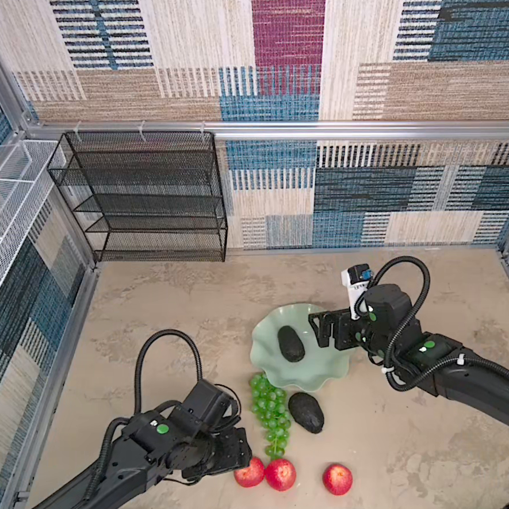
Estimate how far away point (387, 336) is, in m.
0.690
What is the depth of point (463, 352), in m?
0.604
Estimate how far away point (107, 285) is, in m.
1.176
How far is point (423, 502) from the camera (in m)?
0.818
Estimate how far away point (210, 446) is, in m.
0.678
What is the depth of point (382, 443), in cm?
89.2
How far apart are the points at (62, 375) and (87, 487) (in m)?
0.609
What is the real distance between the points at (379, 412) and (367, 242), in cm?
52.1
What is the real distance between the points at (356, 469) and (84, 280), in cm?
89.0
